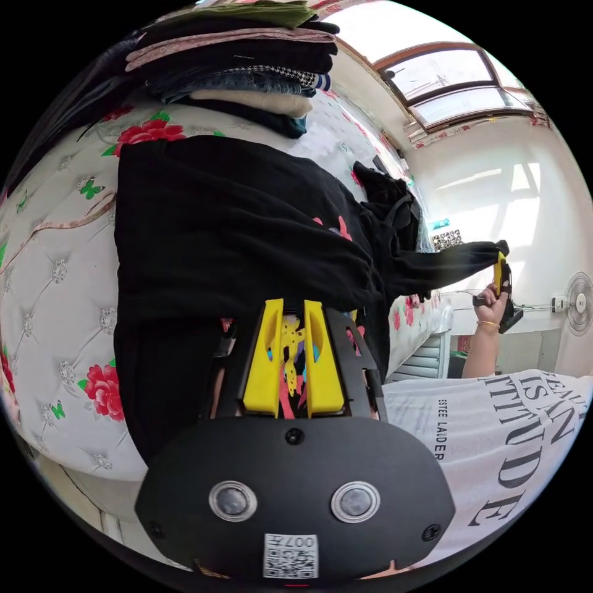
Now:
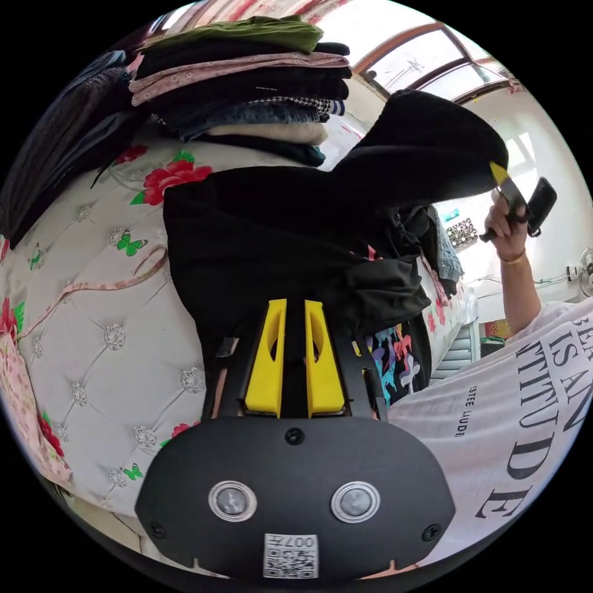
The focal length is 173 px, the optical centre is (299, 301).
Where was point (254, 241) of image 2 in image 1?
[191, 190]
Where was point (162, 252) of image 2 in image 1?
[112, 196]
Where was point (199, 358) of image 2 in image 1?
[116, 299]
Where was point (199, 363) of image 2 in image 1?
[116, 304]
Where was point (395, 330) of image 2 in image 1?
[346, 315]
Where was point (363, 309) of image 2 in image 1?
[301, 278]
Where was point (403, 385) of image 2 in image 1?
hidden
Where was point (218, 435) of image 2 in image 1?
on the gripper
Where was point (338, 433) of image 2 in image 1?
on the gripper
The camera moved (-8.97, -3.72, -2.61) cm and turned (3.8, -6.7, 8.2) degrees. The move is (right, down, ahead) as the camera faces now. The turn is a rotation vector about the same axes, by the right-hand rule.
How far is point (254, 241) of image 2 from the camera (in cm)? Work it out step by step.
Match in image 1: (191, 190)
Lens distortion: too large to triangulate
Estimated depth ≈ 25.8 cm
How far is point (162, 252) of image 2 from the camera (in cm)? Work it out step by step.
Match in image 1: (112, 196)
Lens distortion: too large to triangulate
Estimated depth ≈ 21.5 cm
